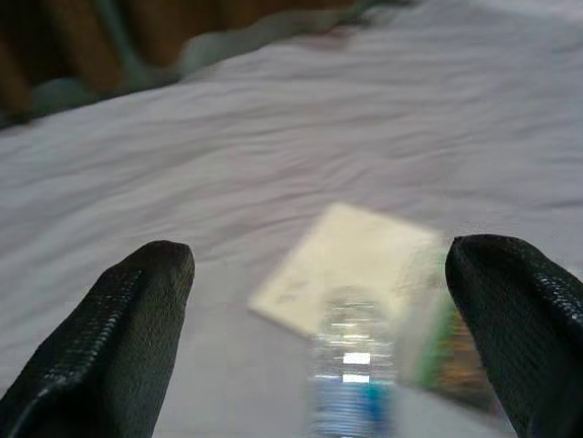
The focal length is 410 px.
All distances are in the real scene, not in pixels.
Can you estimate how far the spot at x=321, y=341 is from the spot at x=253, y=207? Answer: I get 22.7 centimeters.
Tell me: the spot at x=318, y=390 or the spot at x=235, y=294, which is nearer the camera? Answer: Pretty sure it's the spot at x=318, y=390.
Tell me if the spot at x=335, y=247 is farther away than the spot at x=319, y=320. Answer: yes
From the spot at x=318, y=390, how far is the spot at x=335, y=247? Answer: Approximately 17.9 centimeters.
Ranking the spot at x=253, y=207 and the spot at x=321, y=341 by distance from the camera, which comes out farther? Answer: The spot at x=253, y=207 is further.
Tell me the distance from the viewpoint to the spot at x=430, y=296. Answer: 40.1 centimeters.
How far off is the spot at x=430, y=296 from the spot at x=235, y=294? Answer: Somewhere around 19.6 centimeters.
